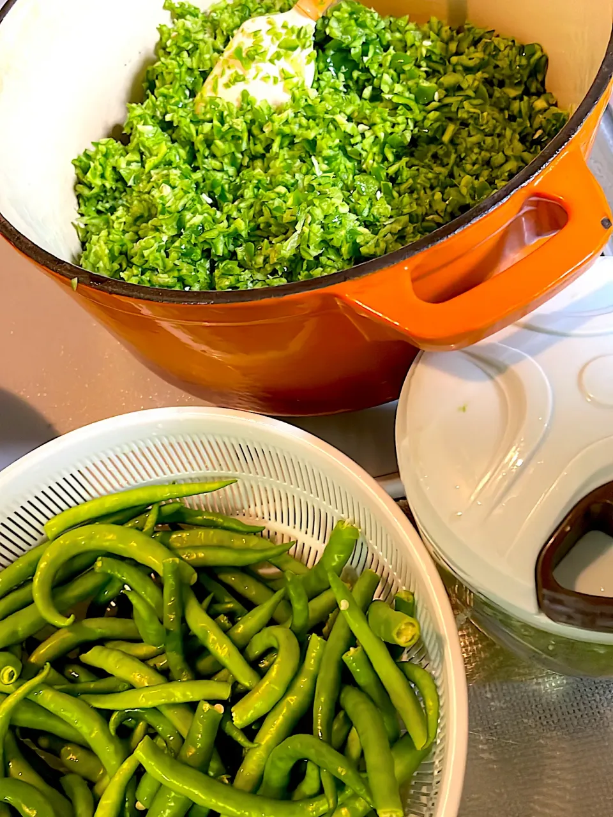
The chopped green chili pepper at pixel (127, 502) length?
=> 90 millimeters end to end.
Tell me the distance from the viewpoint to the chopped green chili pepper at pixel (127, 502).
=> Approximately 490 millimeters.
